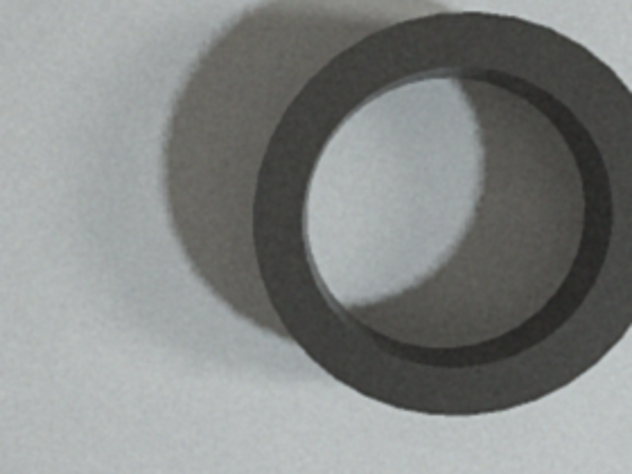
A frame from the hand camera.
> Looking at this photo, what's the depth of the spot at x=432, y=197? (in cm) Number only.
22.9
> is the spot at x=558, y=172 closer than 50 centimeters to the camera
yes
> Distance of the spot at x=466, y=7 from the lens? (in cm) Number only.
22.5
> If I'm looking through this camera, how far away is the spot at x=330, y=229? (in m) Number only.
0.231
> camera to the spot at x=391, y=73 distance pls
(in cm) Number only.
20.4
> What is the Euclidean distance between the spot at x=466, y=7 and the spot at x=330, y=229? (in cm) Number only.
7.0
